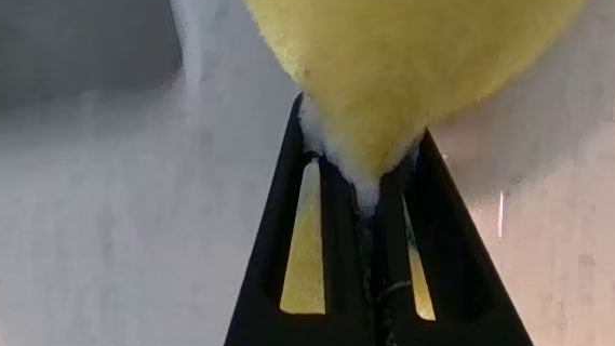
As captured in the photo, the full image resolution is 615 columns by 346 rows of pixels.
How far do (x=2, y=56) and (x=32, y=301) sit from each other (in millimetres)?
52

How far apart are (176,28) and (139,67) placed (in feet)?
0.034

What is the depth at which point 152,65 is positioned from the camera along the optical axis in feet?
0.425

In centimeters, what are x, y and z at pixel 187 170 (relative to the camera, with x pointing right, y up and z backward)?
(-2.3, 0.1, -13.5)

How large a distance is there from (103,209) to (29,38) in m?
0.036

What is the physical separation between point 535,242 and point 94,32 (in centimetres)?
9.6

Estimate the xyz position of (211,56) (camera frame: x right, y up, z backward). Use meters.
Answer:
(-0.018, 0.021, -0.126)

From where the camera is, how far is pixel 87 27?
128 mm

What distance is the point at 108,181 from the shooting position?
0.446 ft

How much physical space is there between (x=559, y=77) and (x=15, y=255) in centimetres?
11.3

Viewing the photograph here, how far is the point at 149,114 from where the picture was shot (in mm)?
131

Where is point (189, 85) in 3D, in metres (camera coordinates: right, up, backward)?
(-0.022, 0.016, -0.128)

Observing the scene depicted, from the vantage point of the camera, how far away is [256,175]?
0.444 feet

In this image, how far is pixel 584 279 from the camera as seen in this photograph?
14.7cm

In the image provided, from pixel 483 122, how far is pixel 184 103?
5.7cm

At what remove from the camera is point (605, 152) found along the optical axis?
13.4 centimetres

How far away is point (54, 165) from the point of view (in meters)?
0.135

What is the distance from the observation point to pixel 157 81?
5.11 inches
